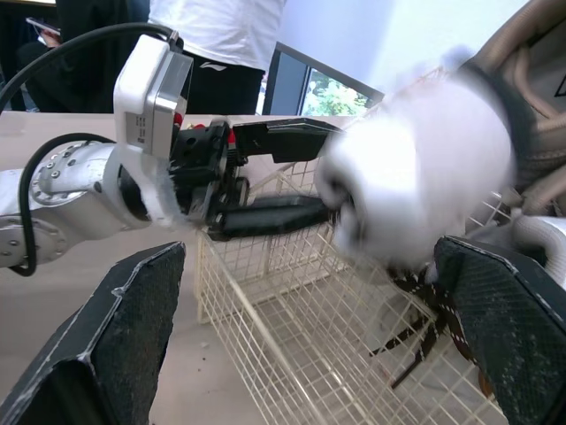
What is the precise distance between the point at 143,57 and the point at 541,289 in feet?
0.533

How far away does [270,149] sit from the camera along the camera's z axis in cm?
22.6

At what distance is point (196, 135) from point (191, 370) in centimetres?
17.6

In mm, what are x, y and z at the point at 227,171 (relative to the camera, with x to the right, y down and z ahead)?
(-34, -26, 212)

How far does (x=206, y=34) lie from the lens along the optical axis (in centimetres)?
85.3

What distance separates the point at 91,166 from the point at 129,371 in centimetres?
18.0

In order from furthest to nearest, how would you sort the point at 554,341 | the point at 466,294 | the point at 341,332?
the point at 341,332, the point at 466,294, the point at 554,341

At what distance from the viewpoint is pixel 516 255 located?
3.06 inches

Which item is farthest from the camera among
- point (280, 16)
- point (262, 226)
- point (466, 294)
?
point (280, 16)

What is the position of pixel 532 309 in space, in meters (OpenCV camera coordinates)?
(0.047, 0.018, 0.065)

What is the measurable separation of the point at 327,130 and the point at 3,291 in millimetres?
295

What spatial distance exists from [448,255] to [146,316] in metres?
0.079

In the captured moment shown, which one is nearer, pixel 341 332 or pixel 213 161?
pixel 213 161

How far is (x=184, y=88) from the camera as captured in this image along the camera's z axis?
0.159 m

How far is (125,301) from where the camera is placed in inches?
2.61

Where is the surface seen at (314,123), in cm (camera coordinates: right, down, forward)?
(2.0, -5.8, 22.1)

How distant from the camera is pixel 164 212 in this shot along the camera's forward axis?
0.193 m

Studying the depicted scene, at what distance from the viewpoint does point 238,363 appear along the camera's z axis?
27.3cm

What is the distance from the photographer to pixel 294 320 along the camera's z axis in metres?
0.313

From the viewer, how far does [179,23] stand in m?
0.831

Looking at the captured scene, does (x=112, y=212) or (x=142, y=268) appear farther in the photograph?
(x=112, y=212)

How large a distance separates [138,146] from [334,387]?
0.224m

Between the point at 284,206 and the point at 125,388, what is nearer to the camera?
the point at 125,388
